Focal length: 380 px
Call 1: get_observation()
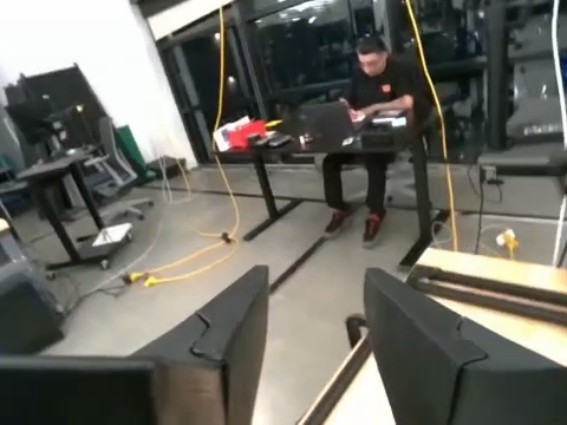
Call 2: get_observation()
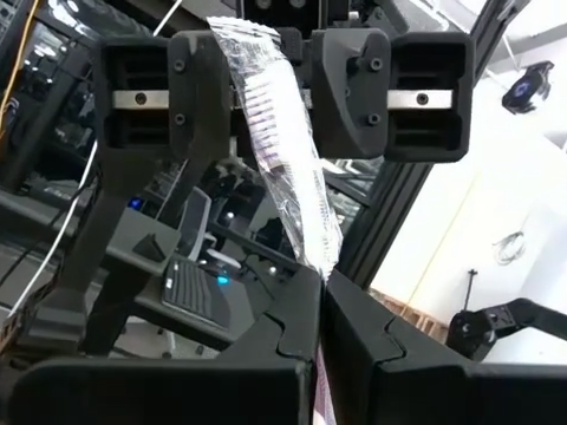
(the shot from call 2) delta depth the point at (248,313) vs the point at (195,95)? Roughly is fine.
Just about 1.1 m.
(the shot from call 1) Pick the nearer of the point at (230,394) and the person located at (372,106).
The point at (230,394) is nearer the lens.
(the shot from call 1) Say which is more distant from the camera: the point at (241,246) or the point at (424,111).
The point at (241,246).
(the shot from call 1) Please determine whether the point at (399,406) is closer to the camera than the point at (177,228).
yes
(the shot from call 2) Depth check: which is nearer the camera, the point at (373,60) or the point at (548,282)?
Looks like the point at (373,60).
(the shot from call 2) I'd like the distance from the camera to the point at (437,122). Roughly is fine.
Approximately 0.2 m.
